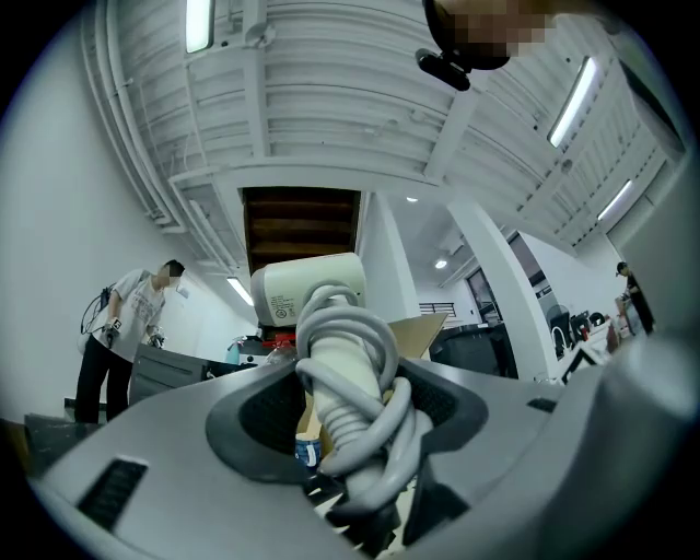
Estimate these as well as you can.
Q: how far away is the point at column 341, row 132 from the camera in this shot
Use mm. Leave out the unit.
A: 1215
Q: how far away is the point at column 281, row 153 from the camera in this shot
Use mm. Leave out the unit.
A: 1335
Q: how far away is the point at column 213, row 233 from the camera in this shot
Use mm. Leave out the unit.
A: 1706
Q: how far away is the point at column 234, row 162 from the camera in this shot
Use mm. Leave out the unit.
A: 1133
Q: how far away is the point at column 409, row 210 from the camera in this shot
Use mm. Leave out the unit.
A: 4194
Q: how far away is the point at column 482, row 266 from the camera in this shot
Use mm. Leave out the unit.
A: 1196
